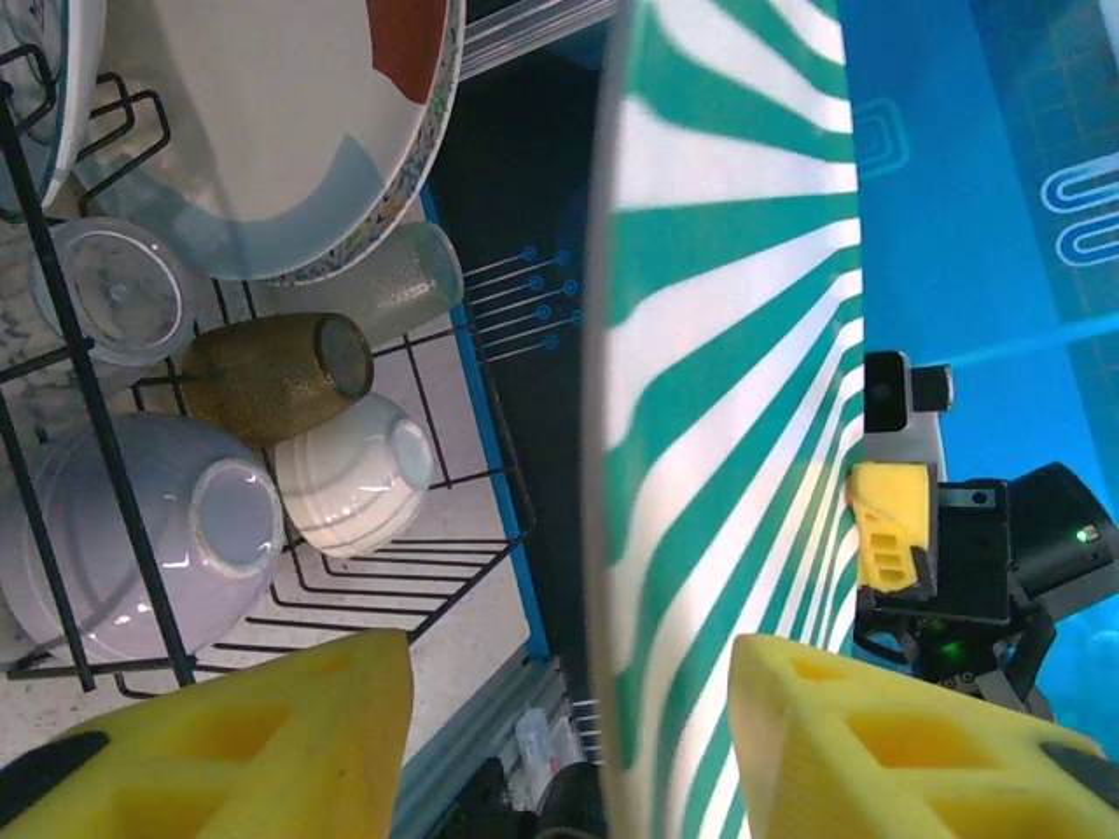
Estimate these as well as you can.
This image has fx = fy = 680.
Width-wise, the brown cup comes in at 6.7cm.
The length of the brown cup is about 10.0cm.
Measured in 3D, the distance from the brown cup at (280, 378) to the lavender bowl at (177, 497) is 9.9cm.
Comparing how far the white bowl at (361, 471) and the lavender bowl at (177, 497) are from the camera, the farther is the white bowl.
